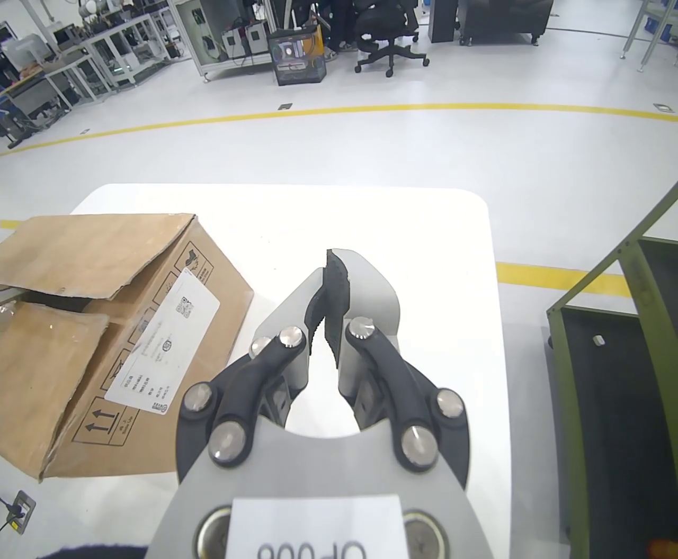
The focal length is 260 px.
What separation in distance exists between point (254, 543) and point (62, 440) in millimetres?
224

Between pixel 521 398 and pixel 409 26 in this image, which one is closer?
pixel 521 398

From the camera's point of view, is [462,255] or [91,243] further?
[462,255]

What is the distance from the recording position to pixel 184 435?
62mm

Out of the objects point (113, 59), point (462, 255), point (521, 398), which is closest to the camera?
point (462, 255)

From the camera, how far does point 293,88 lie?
2.419m

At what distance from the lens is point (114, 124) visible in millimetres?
2740

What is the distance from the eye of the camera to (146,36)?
364.6cm

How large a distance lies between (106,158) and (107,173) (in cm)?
32.6

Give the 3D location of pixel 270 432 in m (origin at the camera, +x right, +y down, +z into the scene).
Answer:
(-0.015, 0.040, 0.061)

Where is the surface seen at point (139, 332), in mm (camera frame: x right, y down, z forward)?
(-167, 55, 217)

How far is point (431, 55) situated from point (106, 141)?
3.436 metres

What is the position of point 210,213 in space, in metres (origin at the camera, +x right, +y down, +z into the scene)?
(-0.251, -0.116, 0.527)

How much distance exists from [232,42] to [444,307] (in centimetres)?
362.3

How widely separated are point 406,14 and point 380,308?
2968 millimetres

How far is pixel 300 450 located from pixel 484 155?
1795mm

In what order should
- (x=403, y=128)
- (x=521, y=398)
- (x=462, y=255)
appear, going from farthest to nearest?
1. (x=403, y=128)
2. (x=521, y=398)
3. (x=462, y=255)

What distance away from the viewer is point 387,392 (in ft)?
0.229

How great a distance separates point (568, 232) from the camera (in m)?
1.059

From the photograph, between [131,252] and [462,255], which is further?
[462,255]

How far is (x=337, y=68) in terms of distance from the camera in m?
2.556

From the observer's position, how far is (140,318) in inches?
8.49

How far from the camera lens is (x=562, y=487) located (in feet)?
1.969
